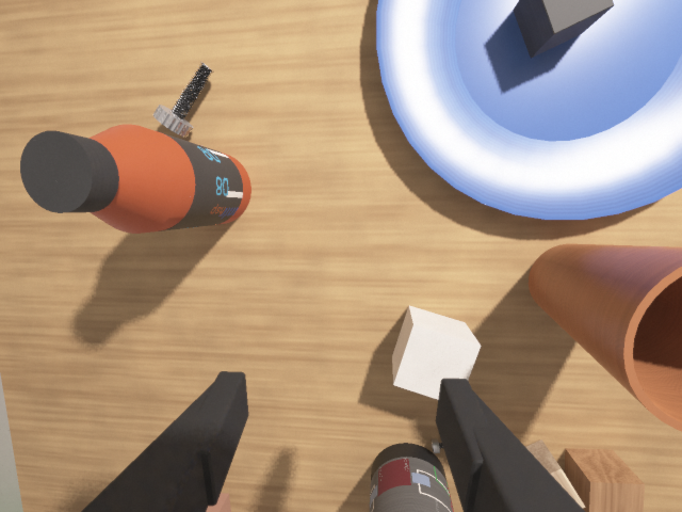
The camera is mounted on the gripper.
So how far away from us is the bolt at (183, 104) in this picture?
around 9.1 in
So how far away from us is the bottle at (134, 179) in this picture?
around 5.7 in
So how far away from us is the cube at (432, 352) in this picture?
around 8.2 in
So how far away from us is the plate at (540, 109) in this picture?
around 8.4 in
